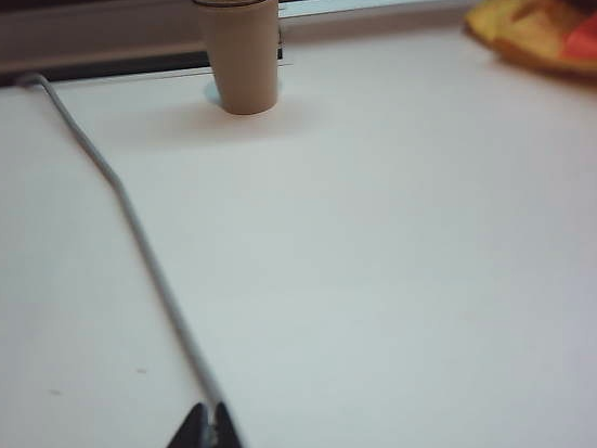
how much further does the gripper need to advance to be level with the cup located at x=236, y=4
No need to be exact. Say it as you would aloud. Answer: Three hundred forty-two millimetres.
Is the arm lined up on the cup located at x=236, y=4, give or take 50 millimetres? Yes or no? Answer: Yes.
